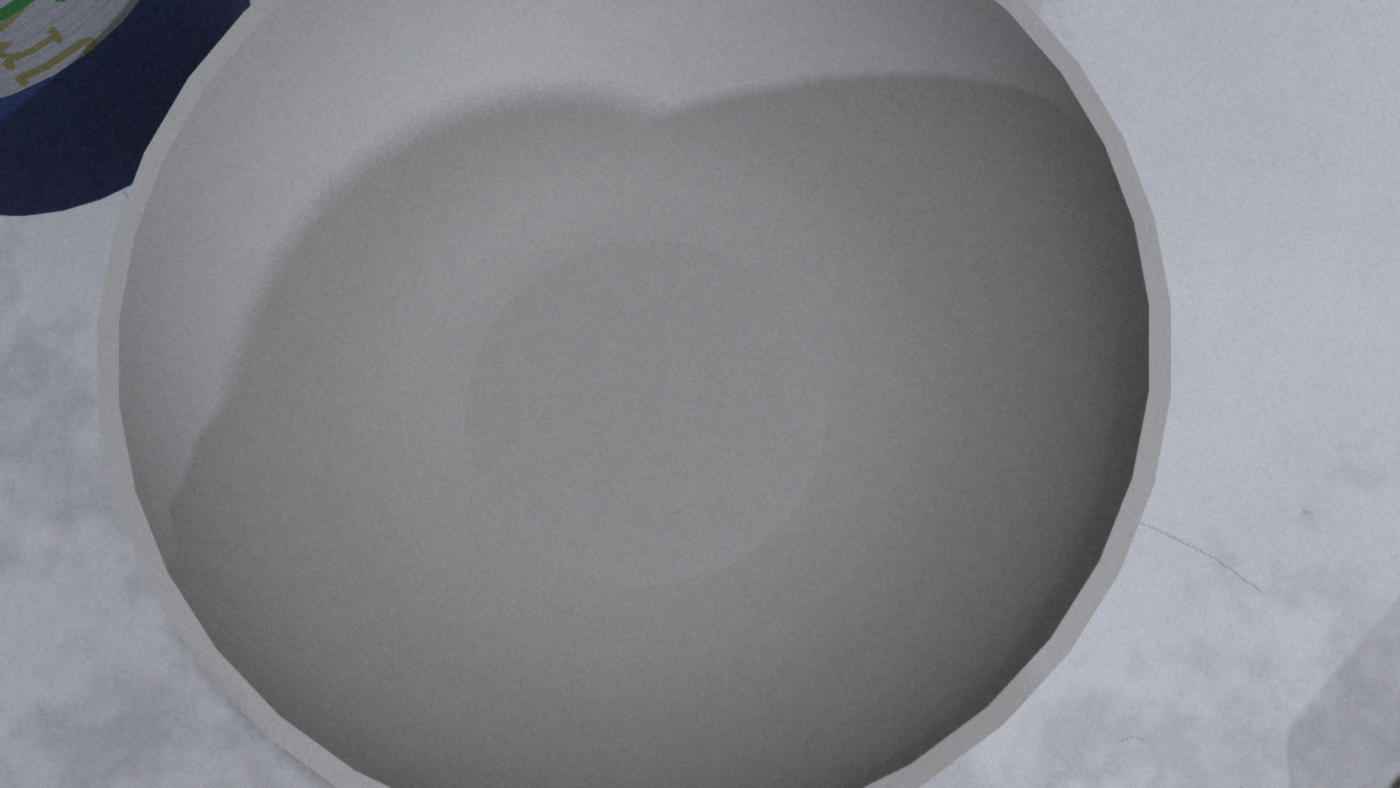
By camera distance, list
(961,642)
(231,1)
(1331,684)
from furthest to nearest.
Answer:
1. (231,1)
2. (1331,684)
3. (961,642)

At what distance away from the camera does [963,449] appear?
0.280m

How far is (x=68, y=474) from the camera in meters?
0.293

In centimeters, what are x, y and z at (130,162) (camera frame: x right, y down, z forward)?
(-9.6, -3.9, 30.2)

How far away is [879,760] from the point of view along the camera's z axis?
0.242m

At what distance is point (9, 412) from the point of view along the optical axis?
0.296 m

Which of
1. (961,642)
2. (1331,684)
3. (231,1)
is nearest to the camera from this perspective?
(961,642)

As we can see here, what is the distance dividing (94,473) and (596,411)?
0.083 m

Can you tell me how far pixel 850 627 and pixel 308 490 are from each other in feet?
0.281

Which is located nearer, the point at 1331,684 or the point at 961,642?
the point at 961,642

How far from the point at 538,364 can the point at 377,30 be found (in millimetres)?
59

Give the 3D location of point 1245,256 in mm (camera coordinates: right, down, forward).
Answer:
(92, -23, 302)

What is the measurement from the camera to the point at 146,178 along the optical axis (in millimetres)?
254

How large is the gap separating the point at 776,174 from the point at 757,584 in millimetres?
69

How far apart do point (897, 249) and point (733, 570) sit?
5.9cm

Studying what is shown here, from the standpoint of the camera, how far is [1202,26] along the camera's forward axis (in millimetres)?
314

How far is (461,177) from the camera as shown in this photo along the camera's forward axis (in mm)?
296

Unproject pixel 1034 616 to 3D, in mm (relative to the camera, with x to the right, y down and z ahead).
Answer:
(46, 31, 247)

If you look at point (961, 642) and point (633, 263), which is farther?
point (633, 263)

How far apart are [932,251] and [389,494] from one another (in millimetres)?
95

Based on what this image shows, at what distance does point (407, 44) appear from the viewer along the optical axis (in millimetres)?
284

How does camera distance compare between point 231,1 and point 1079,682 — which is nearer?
point 1079,682

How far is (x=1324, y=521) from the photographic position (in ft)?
0.946
